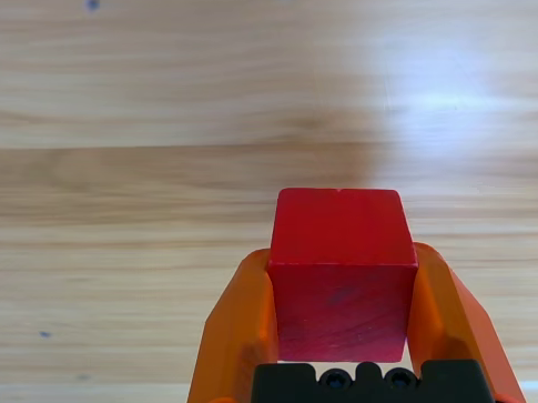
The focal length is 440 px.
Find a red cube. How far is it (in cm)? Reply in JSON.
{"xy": [341, 289], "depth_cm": 11.9}
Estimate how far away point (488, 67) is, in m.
0.160
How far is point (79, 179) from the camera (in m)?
0.185
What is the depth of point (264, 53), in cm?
15.9
